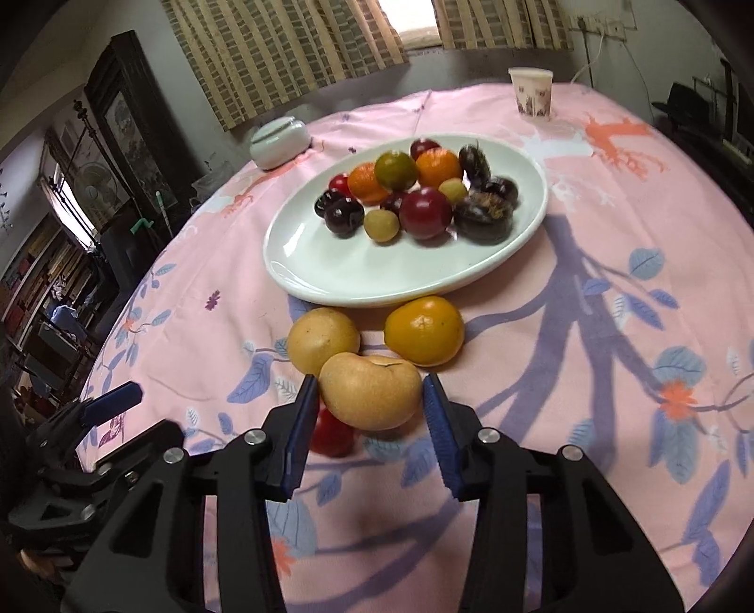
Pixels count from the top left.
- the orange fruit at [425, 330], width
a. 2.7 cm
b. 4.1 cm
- b
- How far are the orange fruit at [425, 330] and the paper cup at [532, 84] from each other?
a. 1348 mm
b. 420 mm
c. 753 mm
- b
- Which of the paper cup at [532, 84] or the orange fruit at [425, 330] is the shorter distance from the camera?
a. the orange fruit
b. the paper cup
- a
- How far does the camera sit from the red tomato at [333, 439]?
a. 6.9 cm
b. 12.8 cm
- b
